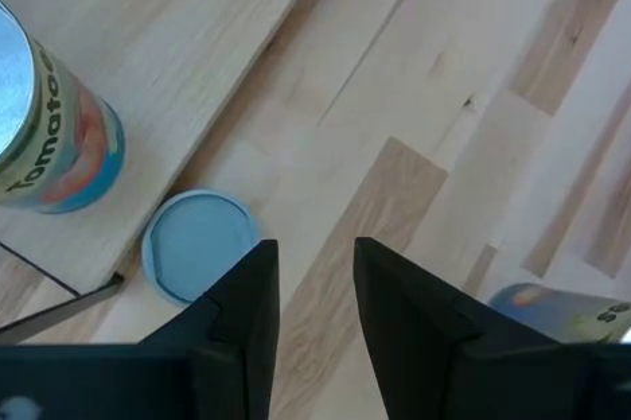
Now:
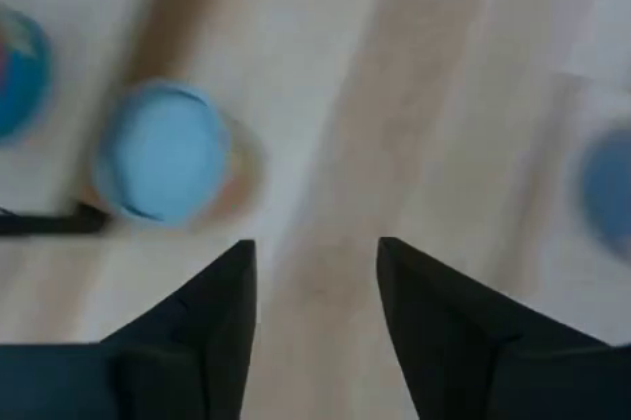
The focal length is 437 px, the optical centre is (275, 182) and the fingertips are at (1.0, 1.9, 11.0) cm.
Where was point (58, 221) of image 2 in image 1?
[100, 291]
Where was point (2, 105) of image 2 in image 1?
[86, 194]
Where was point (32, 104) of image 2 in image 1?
[105, 190]
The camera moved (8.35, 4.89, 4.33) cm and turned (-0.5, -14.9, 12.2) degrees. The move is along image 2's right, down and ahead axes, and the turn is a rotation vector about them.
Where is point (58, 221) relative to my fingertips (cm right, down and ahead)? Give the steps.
Same point in image 1: (100, 291)
Lens distortion: small
Corrected for the turn = (100, 291) rotated by (0.5, 14.9, -12.2) degrees = (246, 302)
Disparity in x = 246 - 58 = 188 px
Pixels from centre = 246 - 275 = -29 px
Depth = (focal length * move right - pixels from centre * move ahead) / disparity = (437 * 8.35 - (-29) * 4.33) / 188 = (3648.95 - (-125.57)) / 188 = 3774.52 / 188 = 20.1 cm
Right of the camera = (x - centre x) * depth / focal length = (58 - 275) * 20.1 / 437 = -10.0 cm
Down from the camera = (y - centre y) * depth / focal length = (221 - 182) * 20.1 / 437 = 1.8 cm
Offset = (right, down, depth) - fingertips = (-10.0, 1.8, 20.1) - (1.0, 1.9, 11.0) = (-11.0, -0.1, 9.1) cm
Would the fingertips close on that exact spot? no
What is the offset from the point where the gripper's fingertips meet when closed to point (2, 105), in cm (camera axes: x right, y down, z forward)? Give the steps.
Same point in image 1: (86, 194)
Lens distortion: small
Corrected for the turn = (86, 194) rotated by (0.5, 14.9, -12.2) degrees = (215, 215)
Disparity in x = 215 - 2 = 213 px
Pixels from centre = 215 - 275 = -60 px
Depth = (focal length * move right - pixels from centre * move ahead) / disparity = (437 * 8.35 - (-60) * 4.33) / 213 = (3648.95 - (-259.8)) / 213 = 3908.75 / 213 = 18.4 cm
Right of the camera ~ -11.7 cm
Down from the camera ~ -3.3 cm
Offset = (right, down, depth) - fingertips = (-11.7, -3.3, 18.4) - (1.0, 1.9, 11.0) = (-12.7, -5.2, 7.4) cm
Would the fingertips close on that exact spot? no
